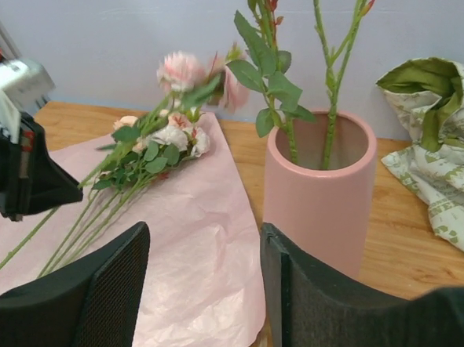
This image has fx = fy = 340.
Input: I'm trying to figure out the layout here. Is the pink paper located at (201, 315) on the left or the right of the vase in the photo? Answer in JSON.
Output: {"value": "left"}
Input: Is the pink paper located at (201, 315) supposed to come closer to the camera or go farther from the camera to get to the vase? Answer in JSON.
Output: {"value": "closer"}
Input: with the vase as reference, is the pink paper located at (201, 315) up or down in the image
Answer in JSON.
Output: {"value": "down"}
